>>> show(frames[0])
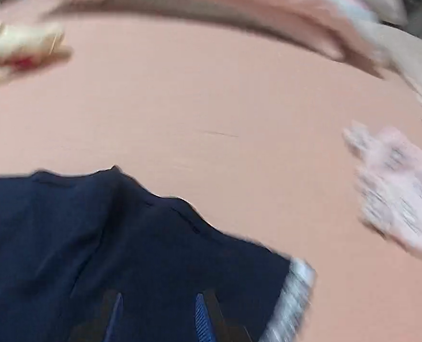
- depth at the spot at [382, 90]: 51.4 cm
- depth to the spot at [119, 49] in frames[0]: 49.6 cm
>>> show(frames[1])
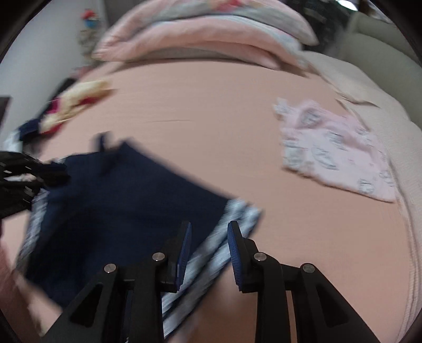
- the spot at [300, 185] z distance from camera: 18.7 cm
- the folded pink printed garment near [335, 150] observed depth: 20.4 cm
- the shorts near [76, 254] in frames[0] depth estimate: 20.2 cm
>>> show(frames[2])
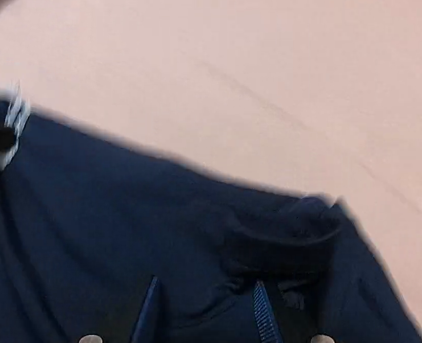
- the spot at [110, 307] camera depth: 12.0 cm
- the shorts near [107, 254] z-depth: 13.2 cm
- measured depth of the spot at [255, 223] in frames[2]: 13.1 cm
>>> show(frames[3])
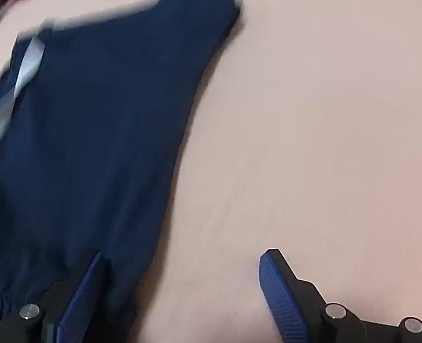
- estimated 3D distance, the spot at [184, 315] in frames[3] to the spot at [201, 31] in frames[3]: 21.2 cm
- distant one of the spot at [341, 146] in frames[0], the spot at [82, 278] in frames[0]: the spot at [341, 146] in frames[0]
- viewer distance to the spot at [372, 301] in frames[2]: 11.8 cm
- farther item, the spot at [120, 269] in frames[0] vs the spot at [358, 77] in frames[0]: the spot at [358, 77] in frames[0]
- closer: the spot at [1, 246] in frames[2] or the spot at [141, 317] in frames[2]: the spot at [141, 317] in frames[2]
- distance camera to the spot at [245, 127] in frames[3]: 20.0 cm
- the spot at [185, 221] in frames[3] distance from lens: 16.9 cm
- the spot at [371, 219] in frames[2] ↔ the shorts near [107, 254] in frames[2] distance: 13.0 cm
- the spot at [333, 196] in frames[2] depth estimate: 15.2 cm
